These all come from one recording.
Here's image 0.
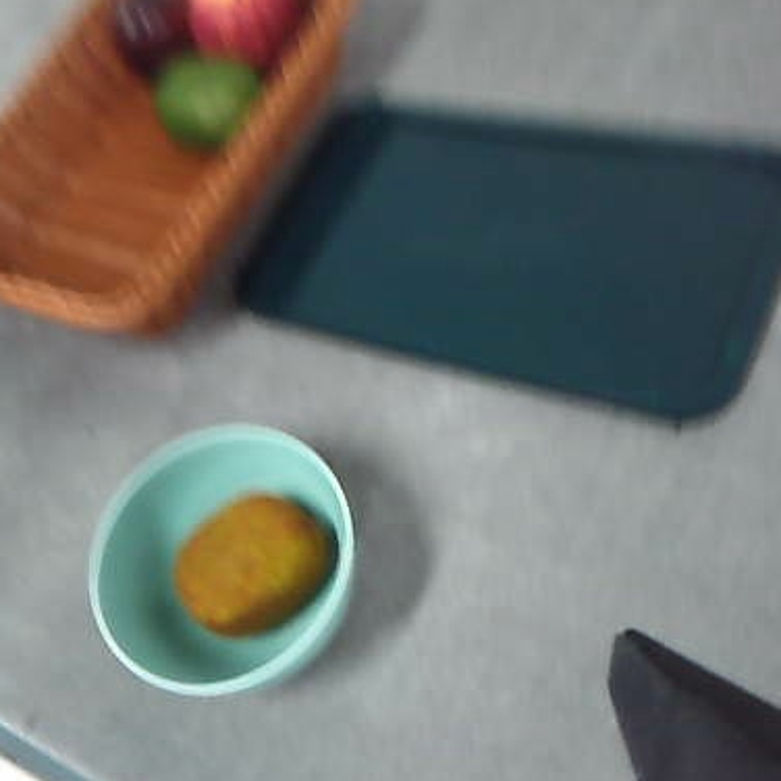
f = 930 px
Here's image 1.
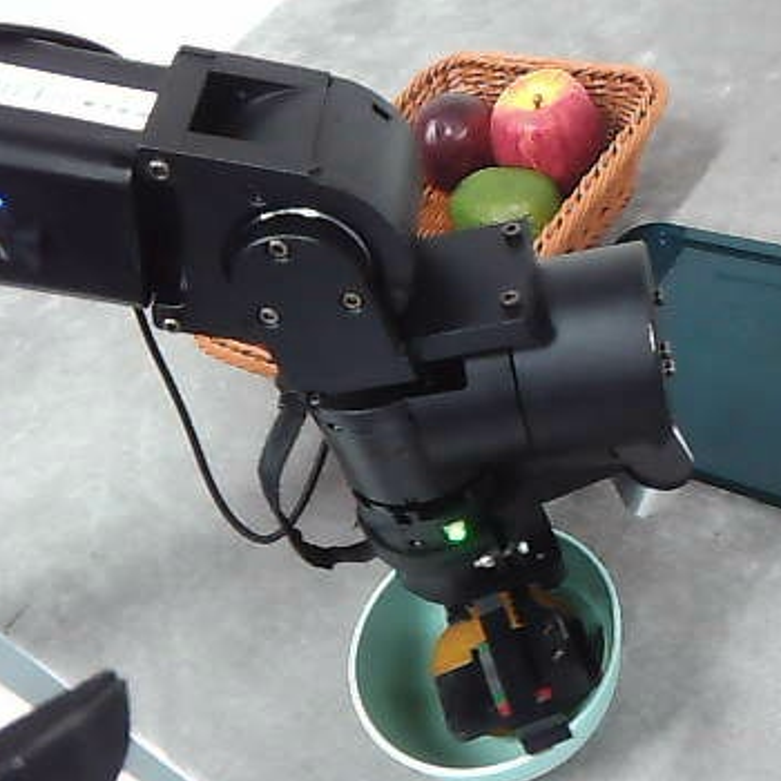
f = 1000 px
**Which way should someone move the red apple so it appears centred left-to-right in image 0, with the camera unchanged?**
right

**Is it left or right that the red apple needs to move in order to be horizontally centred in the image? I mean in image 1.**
left

